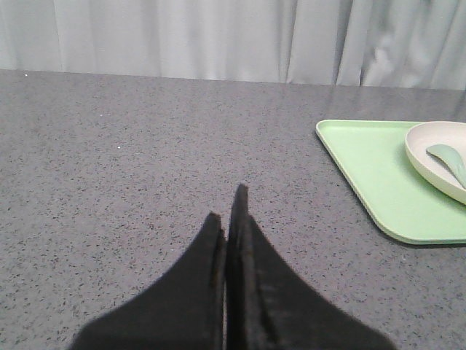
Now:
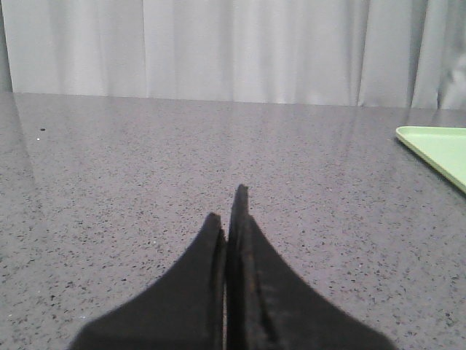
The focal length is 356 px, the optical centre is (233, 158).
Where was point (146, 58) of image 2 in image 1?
[58, 28]
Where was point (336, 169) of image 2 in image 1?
[256, 179]
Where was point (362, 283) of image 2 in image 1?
hidden
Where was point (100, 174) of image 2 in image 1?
[8, 202]
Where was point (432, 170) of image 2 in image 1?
[342, 176]
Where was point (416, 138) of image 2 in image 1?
[333, 133]
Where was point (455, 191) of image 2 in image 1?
[357, 204]
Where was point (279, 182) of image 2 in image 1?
[200, 202]
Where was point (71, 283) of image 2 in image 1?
out of view
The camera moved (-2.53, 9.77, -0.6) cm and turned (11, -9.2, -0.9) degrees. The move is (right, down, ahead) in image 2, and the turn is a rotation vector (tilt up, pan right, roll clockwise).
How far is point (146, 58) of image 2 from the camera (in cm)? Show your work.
Same point in image 1: (58, 28)
Lens distortion: small
Corrected for the turn = (58, 28) rotated by (-11, 9.2, 0.9) degrees = (132, 105)
Parallax in y = 105 - 58 = 47 px
Pixels from centre = 105 - 158 = -53 px
Depth = (focal length · move down - pixels from centre · move ahead) / parallax = (356 · 9.77 - (-53) · (-0.6)) / 47 = (3478.12 - 31.8) / 47 = 3446.32 / 47 = 73.3 cm
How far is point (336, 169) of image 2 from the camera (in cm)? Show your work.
Same point in image 1: (256, 179)
Lens distortion: small
Corrected for the turn = (256, 179) rotated by (-11, 9.2, 0.9) degrees = (315, 252)
Parallax in y = 252 - 169 = 83 px
Pixels from centre = 252 - 158 = 94 px
Depth = (focal length · move down - pixels from centre · move ahead) / parallax = (356 · 9.77 - 94 · (-0.6)) / 83 = (3478.12 - (-56.4)) / 83 = 3534.52 / 83 = 42.6 cm
